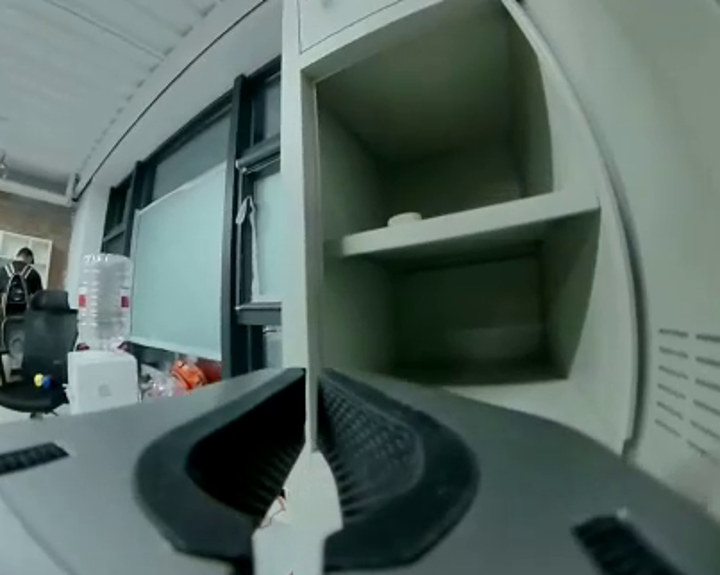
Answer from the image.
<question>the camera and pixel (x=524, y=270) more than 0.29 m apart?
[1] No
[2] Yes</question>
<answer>[2]</answer>
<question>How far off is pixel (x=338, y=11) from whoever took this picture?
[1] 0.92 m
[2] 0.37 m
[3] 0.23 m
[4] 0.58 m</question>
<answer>[3]</answer>
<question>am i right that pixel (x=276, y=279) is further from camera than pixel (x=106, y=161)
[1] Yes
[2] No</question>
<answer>[2]</answer>
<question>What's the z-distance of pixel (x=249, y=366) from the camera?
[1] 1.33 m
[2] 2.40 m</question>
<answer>[1]</answer>
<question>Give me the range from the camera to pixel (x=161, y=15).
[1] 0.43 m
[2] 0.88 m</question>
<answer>[2]</answer>
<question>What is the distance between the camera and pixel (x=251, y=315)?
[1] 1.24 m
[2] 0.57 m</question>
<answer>[1]</answer>
